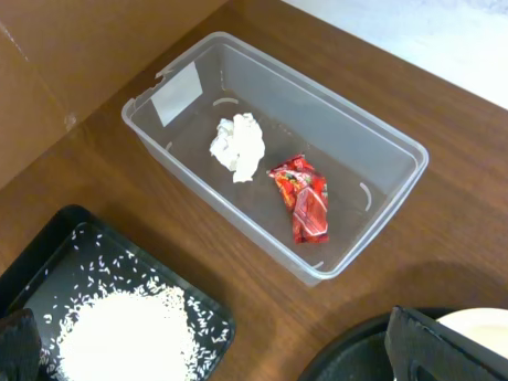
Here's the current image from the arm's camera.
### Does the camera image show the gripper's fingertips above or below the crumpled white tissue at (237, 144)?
Below

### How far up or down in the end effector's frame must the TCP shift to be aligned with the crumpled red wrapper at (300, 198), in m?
Down: 0.120 m

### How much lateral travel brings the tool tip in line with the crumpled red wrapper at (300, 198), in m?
Right: 0.101 m

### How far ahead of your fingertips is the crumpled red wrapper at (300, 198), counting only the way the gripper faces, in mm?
325 mm

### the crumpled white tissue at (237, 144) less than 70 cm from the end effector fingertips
Yes

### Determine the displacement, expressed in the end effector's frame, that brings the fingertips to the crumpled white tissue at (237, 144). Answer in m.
Right: 0.026 m; down: 0.070 m; forward: 0.384 m

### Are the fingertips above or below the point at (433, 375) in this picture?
Above

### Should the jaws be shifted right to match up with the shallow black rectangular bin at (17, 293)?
No

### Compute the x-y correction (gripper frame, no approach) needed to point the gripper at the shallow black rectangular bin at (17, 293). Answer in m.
Left: 0.252 m; down: 0.230 m

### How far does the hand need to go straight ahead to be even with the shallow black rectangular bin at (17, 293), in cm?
27.9 cm

